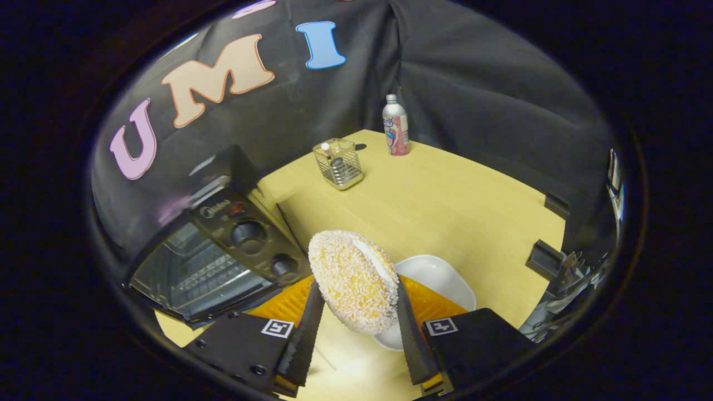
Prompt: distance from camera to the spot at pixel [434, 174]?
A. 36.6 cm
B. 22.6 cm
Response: A

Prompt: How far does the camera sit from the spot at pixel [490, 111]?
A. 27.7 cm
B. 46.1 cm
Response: B

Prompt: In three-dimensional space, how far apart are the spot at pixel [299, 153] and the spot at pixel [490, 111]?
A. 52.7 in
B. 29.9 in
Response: B

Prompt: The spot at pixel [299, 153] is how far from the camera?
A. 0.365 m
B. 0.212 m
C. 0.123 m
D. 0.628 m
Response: D

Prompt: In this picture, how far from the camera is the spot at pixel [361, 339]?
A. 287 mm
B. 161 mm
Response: B

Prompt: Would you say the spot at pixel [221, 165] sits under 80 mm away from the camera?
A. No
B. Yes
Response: A

